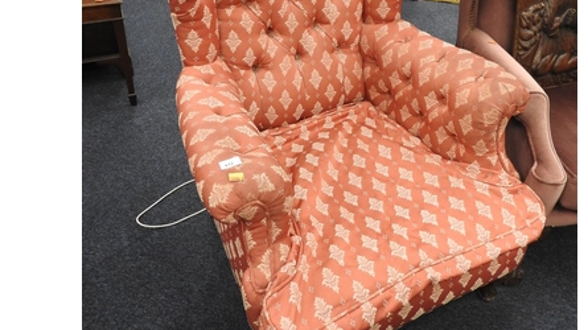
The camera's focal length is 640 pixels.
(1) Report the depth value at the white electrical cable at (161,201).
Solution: Roughly 1841 mm.
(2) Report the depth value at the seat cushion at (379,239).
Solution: Roughly 1302 mm.
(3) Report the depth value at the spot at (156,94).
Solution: Roughly 2321 mm.
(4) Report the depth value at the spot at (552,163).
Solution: Roughly 1476 mm.
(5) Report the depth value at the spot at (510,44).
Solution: Roughly 1698 mm.
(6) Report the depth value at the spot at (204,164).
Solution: Roughly 1152 mm.
